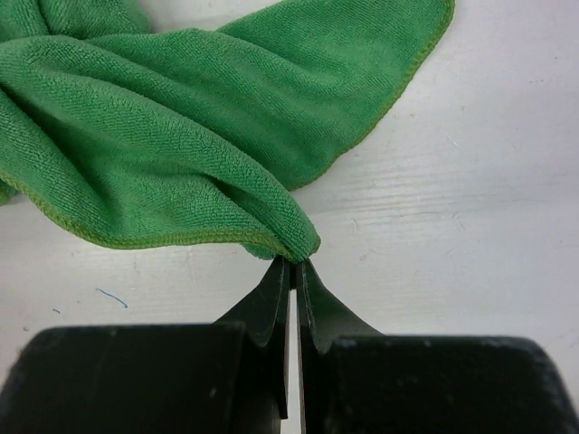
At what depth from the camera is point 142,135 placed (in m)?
0.143

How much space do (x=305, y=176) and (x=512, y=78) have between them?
0.125 metres

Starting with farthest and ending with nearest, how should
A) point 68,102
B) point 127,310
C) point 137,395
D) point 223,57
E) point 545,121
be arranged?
1. point 127,310
2. point 545,121
3. point 223,57
4. point 68,102
5. point 137,395

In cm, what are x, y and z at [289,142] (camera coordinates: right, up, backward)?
(-0.4, 4.3, -19.3)

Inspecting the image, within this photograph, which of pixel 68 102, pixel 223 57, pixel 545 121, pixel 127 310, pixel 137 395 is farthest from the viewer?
pixel 127 310

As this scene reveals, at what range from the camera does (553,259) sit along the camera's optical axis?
0.224 meters

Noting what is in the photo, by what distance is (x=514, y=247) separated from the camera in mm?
222

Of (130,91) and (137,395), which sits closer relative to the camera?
(137,395)

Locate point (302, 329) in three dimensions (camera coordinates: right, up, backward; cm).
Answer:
(0.1, -2.3, -7.6)

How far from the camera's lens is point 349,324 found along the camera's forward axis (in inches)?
3.18

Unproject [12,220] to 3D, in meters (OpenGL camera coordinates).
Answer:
(-0.187, 0.002, -0.230)

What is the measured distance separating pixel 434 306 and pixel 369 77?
15.2cm

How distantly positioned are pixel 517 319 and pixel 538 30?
17.7 cm

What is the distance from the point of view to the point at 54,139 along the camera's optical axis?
15.6 centimetres

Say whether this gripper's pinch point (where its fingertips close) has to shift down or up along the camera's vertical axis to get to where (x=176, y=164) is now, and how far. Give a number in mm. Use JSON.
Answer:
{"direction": "up", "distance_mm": 42}

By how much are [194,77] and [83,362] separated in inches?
6.56

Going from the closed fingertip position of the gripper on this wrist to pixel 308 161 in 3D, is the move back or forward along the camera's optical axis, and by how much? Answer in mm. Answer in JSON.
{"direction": "forward", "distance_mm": 51}

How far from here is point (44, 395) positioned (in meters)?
0.030

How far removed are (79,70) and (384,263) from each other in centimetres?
19.3

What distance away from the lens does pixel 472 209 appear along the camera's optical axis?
0.708 feet

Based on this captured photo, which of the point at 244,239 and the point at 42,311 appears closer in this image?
the point at 244,239

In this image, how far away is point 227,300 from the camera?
0.795 feet

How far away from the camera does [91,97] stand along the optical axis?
0.464 ft

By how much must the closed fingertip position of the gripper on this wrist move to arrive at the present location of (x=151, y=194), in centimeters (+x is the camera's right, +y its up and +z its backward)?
(-6.1, 3.0, -0.3)

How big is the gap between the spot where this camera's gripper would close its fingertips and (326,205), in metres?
0.078

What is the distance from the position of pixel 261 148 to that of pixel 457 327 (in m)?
0.178

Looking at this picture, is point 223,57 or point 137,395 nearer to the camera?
point 137,395
